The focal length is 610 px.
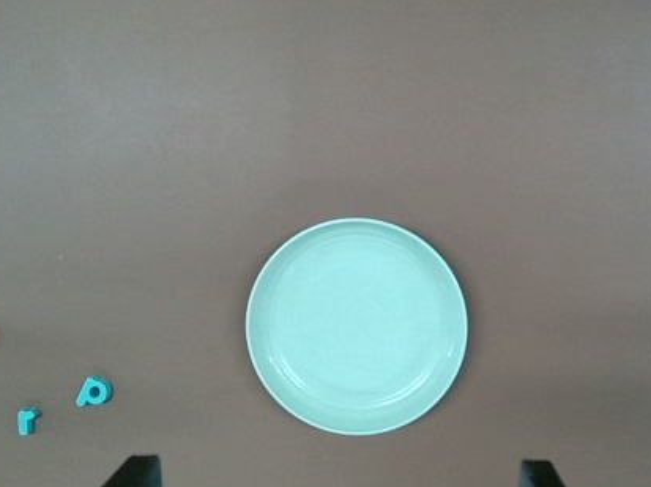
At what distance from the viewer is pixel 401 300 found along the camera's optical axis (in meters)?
0.554

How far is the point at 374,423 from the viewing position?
561mm

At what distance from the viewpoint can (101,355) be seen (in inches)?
23.96

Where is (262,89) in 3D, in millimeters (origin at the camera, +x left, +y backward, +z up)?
(56, -561, 139)

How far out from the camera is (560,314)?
543 millimetres

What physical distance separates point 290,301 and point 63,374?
23.8 centimetres

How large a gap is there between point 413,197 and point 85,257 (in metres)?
0.315

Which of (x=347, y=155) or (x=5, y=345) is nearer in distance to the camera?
(x=347, y=155)

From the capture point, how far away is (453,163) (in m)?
0.544

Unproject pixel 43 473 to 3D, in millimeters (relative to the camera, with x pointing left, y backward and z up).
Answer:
(279, -629, -229)

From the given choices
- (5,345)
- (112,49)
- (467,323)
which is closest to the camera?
(467,323)

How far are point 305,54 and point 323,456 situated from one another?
37.7 cm

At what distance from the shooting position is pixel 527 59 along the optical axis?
52.6 cm

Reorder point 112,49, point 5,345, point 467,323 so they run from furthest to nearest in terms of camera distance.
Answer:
point 5,345 > point 112,49 > point 467,323

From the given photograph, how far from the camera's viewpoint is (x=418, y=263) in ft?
1.789

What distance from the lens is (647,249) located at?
527 mm

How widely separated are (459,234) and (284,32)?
0.240m

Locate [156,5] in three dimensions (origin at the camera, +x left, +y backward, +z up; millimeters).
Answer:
(150, -567, 214)

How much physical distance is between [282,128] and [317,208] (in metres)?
0.079

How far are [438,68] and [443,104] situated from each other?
0.032 metres

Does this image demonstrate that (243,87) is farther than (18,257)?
No

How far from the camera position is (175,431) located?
606 mm

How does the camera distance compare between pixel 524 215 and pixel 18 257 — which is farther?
pixel 18 257
